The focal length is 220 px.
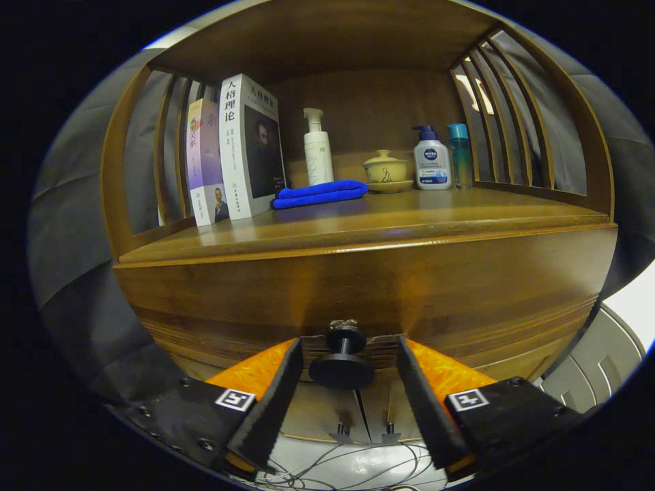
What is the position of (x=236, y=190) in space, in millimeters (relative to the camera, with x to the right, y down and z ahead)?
(-123, -84, 274)

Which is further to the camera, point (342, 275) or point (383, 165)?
point (383, 165)

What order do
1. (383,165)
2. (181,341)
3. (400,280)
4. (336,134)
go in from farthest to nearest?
(336,134) → (383,165) → (181,341) → (400,280)

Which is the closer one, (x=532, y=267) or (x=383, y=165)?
(x=532, y=267)

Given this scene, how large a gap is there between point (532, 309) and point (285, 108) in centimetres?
57.6

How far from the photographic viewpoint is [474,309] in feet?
0.40

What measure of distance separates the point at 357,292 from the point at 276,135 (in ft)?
1.28

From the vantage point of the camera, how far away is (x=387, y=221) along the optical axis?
0.14 m

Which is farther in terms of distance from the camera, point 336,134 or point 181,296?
point 336,134

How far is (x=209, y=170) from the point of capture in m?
0.28

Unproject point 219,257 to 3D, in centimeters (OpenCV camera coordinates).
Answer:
(-7.6, 0.9, 14.4)

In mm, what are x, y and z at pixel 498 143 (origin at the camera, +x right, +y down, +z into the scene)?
(286, -212, 263)

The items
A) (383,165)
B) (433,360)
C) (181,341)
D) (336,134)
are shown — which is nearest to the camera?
(433,360)

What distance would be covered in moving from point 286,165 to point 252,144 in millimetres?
171

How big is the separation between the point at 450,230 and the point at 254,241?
12.0cm

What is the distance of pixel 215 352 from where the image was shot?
17.6 cm

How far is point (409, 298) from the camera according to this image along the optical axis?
125 millimetres

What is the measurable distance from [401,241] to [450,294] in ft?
0.17

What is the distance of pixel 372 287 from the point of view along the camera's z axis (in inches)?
4.99

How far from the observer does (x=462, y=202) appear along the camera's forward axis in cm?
18.1

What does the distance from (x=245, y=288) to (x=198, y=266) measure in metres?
0.04

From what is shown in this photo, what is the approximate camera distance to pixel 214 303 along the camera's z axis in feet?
0.51

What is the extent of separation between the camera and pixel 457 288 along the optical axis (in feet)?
0.39
